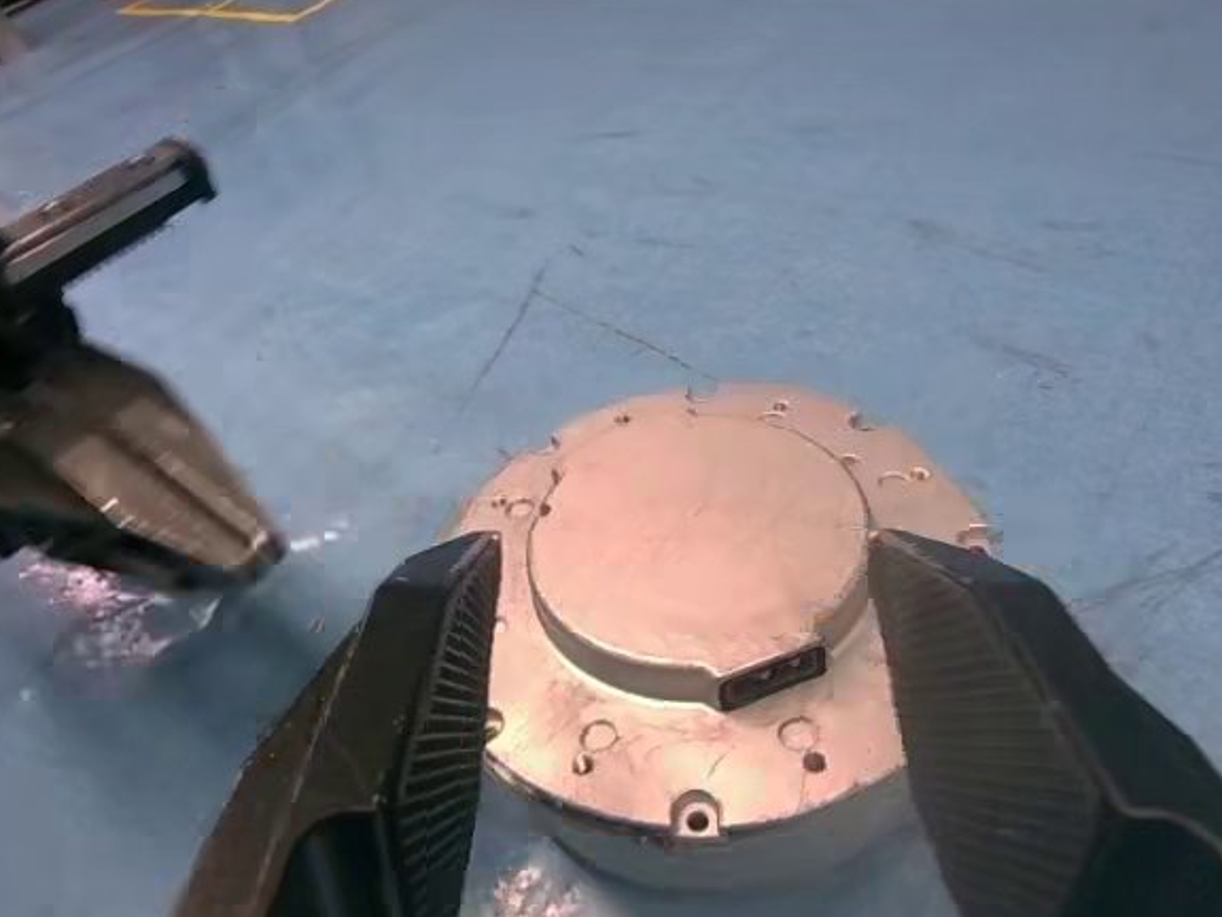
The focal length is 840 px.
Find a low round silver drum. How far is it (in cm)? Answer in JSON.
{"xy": [692, 727], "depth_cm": 12.6}
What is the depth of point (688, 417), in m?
0.166
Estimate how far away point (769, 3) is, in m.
0.432
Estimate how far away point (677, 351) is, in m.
0.253
